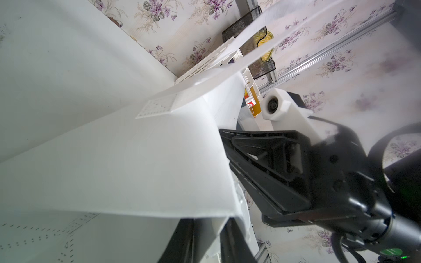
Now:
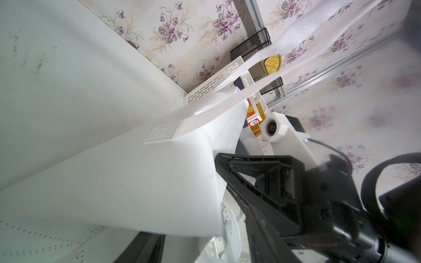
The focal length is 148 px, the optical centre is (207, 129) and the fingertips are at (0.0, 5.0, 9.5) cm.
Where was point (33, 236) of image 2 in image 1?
[16, 229]
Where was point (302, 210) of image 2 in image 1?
[311, 184]
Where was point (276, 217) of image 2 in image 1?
[283, 193]
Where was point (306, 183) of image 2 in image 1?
[313, 158]
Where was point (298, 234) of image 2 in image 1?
[307, 209]
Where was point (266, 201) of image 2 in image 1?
[273, 177]
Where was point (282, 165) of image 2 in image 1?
[287, 140]
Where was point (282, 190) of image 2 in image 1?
[288, 165]
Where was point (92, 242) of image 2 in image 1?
[82, 231]
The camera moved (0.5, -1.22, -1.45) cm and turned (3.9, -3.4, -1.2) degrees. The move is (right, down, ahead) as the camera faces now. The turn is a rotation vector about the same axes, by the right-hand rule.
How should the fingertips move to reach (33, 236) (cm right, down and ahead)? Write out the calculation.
Match in image 1: (16, 229)
Lens distortion: small
Without the rotation = (16, 229) rotated by (-3.9, 3.4, 1.2) degrees = (28, 232)
Parallax in x = 28 - 33 = -5 px, too small to triangulate
Depth ≈ 17.1 cm
Right of the camera ≈ -20.3 cm
Down from the camera ≈ 11.7 cm
From the fingertips = (right, down, depth) - fingertips = (-20.3, 11.7, 17.1) - (0.0, 5.0, 9.5) = (-20.3, 6.7, 7.6) cm
If I closed now, would that point be between the fingertips? no
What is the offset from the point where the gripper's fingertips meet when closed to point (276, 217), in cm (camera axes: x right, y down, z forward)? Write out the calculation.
Match in image 1: (283, 193)
Lens distortion: small
Without the rotation = (283, 193) rotated by (-3.9, 3.4, 1.2) degrees = (296, 210)
Parallax in x = 296 - 276 = 20 px
Pixels from centre = 296 - 207 = 89 px
Depth = (focal length · move right - pixels from centre · move ahead) / parallax = (148 · 0.5 - 89 · (-1.45)) / 20 = (74 - (-129.05)) / 20 = 203.05 / 20 = 10.2 cm
Right of the camera ≈ 4.7 cm
Down from the camera ≈ 5.7 cm
From the fingertips = (right, down, depth) - fingertips = (4.7, 5.7, 10.2) - (0.0, 5.0, 9.5) = (4.7, 0.7, 0.7) cm
If I closed now, would that point be between the fingertips? maybe
